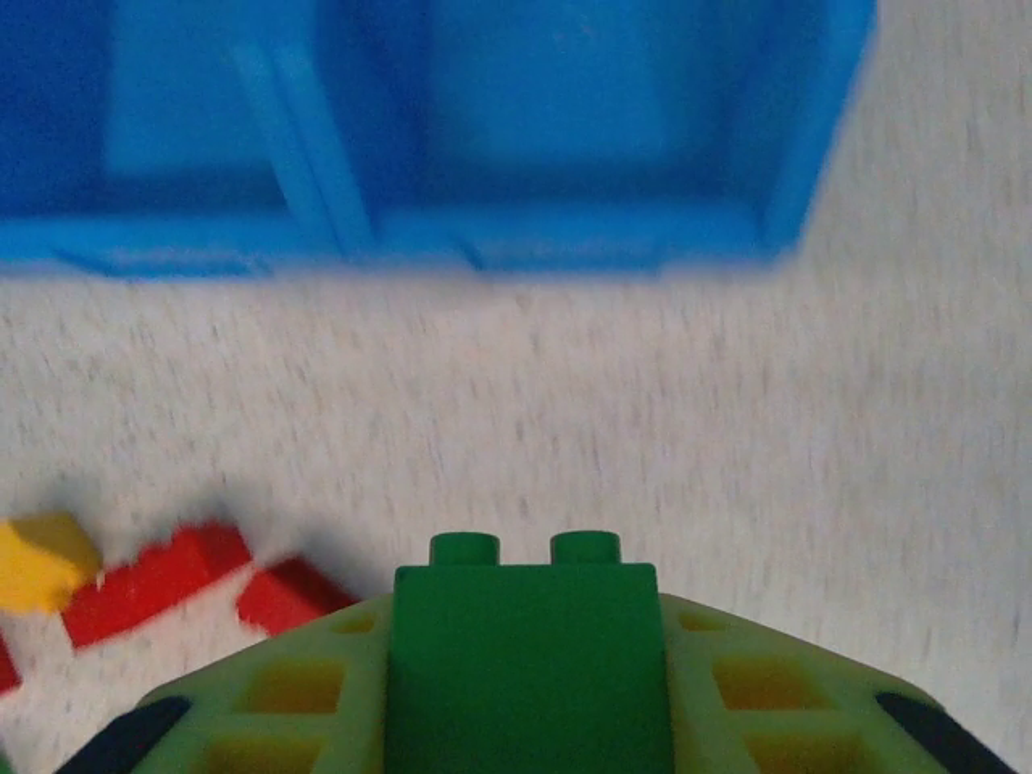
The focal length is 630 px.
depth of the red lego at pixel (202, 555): 9.5 inches
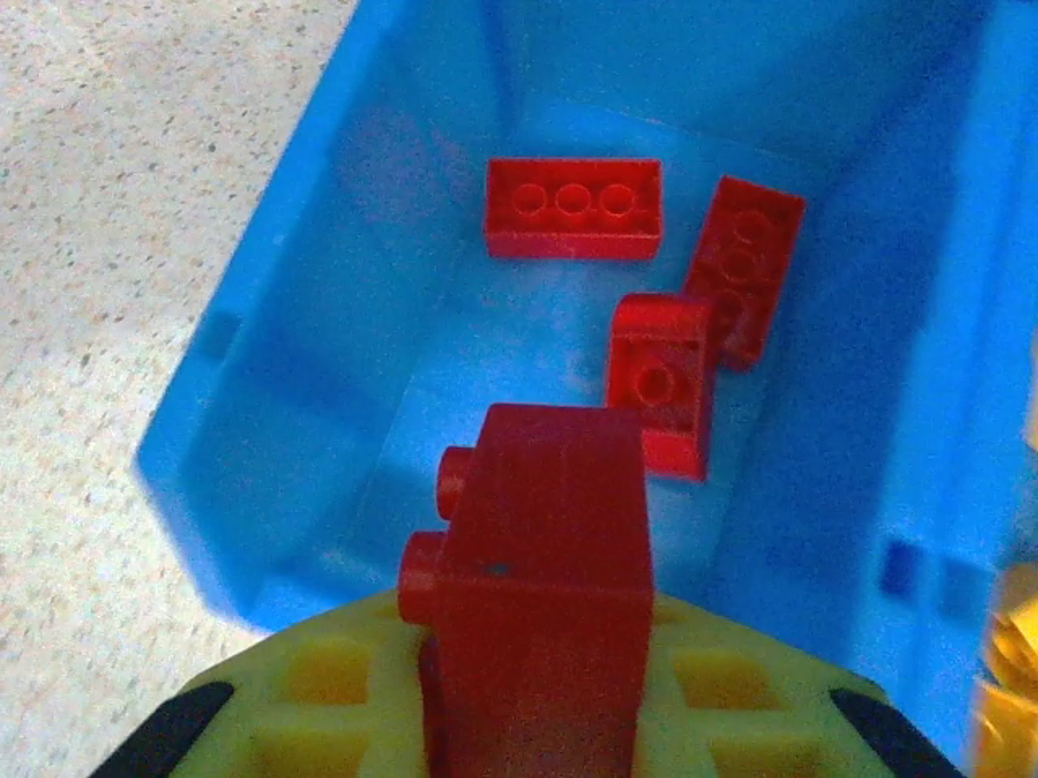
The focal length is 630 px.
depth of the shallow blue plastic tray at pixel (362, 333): 7.4 inches
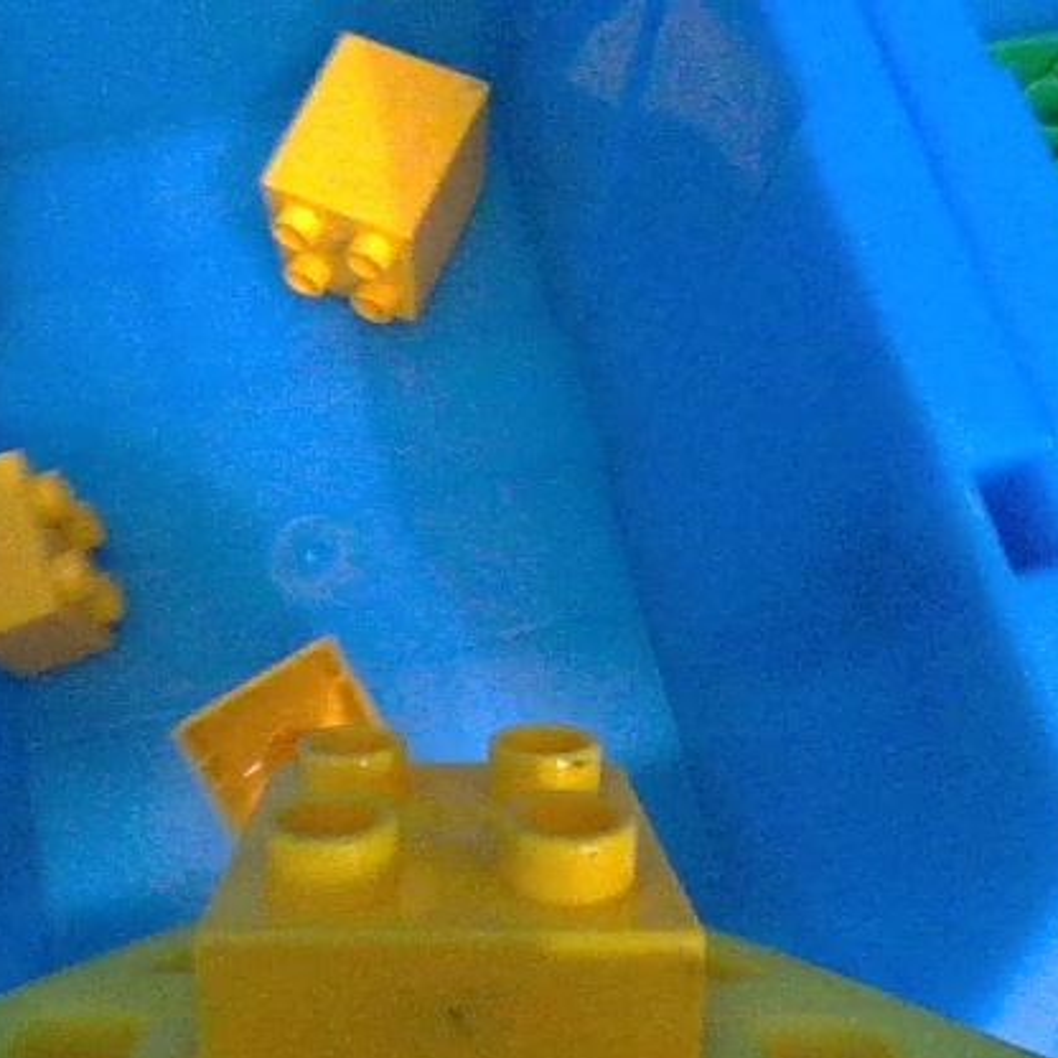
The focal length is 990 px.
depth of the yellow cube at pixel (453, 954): 2.3 inches
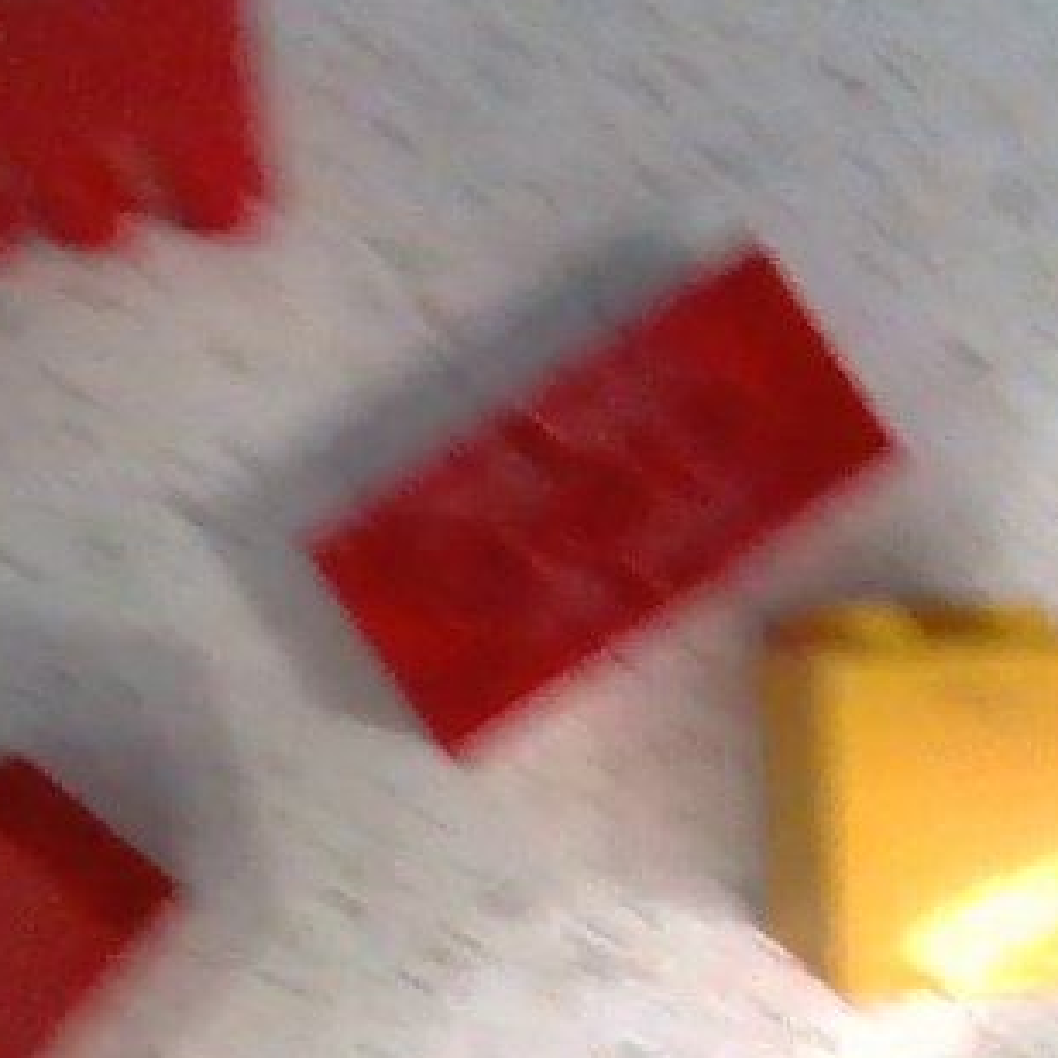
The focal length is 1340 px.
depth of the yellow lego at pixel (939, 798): 5.7 inches
